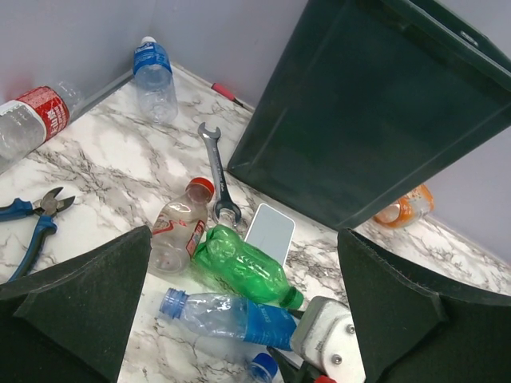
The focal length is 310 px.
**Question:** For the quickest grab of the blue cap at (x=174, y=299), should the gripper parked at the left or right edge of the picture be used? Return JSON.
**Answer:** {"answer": "left"}

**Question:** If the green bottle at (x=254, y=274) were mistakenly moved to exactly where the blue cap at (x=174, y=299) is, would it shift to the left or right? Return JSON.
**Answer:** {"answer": "left"}

